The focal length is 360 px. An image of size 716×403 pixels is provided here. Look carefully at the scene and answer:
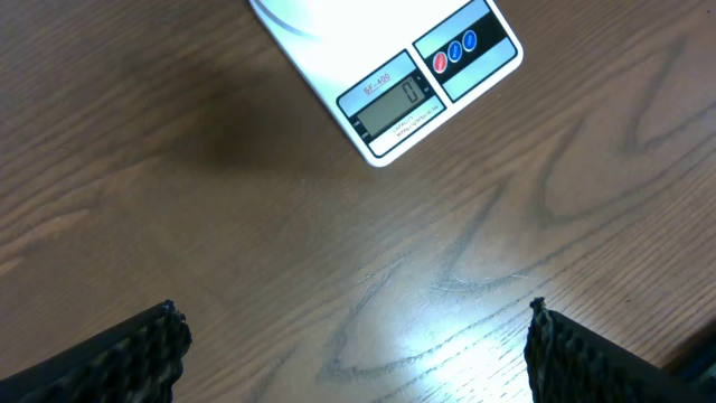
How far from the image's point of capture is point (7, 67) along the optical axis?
28.3cm

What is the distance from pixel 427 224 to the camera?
29.0 centimetres

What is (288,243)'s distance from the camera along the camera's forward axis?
28.5cm

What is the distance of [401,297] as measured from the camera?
0.287 metres

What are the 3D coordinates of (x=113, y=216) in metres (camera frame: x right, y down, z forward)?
(-0.193, 0.011, 0.281)

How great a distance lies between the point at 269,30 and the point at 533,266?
0.286 m

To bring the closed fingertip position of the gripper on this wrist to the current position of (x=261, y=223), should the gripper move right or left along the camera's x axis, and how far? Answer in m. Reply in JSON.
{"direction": "left", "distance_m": 0.077}

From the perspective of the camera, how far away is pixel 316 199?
28.8cm

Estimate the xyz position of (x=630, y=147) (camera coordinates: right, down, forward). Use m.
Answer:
(0.223, -0.045, 0.299)

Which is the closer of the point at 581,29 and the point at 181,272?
the point at 181,272

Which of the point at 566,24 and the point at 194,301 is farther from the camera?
the point at 566,24

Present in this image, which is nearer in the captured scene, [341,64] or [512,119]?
[341,64]

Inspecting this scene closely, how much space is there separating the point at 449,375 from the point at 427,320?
0.046 m

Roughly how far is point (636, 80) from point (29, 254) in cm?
50.7

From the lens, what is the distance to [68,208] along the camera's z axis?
0.919 ft

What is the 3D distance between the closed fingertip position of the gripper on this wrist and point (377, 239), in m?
0.193

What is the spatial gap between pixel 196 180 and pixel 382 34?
0.597 feet

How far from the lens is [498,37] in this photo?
28.0cm

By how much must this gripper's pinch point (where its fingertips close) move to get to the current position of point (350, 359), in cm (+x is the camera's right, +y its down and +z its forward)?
(-0.7, 9.0, 18.8)

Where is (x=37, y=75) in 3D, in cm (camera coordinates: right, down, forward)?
(-25.5, -9.9, 28.3)

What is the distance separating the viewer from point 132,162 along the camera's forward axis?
0.283 m

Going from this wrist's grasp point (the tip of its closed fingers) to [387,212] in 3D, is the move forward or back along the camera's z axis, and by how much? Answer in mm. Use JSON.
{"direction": "forward", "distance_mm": 194}

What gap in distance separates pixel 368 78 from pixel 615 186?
22.1 centimetres

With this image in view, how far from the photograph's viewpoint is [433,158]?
0.292m

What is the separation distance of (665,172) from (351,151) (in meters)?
0.261
